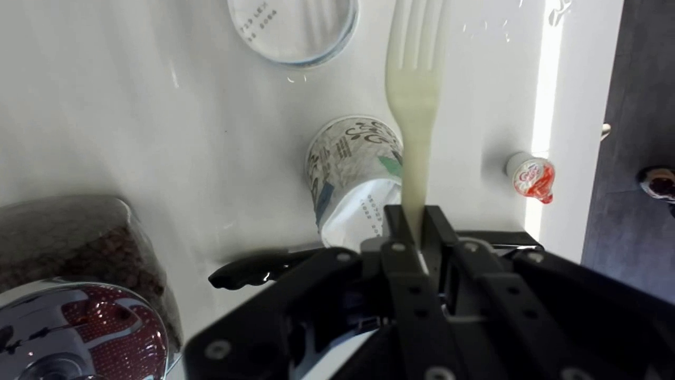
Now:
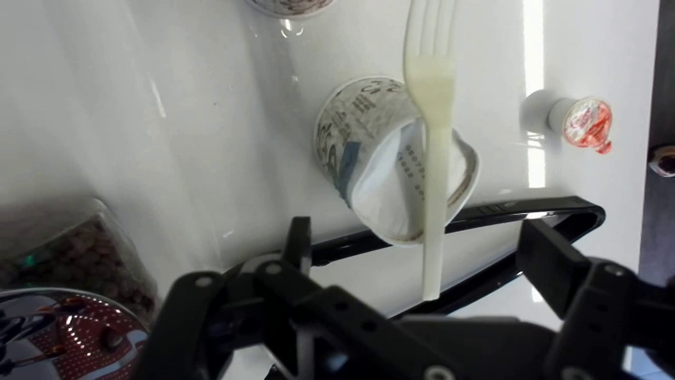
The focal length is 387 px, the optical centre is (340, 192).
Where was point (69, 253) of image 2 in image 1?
[103, 251]
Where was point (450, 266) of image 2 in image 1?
hidden
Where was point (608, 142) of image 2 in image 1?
[550, 195]
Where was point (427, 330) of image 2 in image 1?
on the gripper
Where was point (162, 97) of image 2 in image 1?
[182, 122]
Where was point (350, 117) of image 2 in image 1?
[332, 158]
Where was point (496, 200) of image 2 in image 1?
[456, 229]
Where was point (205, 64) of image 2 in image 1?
[220, 98]
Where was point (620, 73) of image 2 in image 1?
[570, 135]
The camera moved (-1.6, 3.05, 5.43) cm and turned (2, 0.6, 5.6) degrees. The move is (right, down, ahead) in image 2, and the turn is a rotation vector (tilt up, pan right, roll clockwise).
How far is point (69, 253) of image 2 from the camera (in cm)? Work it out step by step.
In image 1: (103, 251)
Lens distortion: small
Corrected for the turn = (103, 251) rotated by (-2, -0.6, -5.6) degrees = (103, 289)
Disparity in y = 289 − 253 = 36 px
Pixels from centre = 289 − 192 = 97 px
Depth = (focal length × move down − pixels from centre × move ahead) / disparity = (387 × 3.05 − 97 × 5.43) / 36 = (1180.35 − 526.71) / 36 = 653.64 / 36 = 18.2 cm
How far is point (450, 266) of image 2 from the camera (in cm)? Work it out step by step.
In image 1: hidden, so can't triangulate
Depth ≈ 32.2 cm
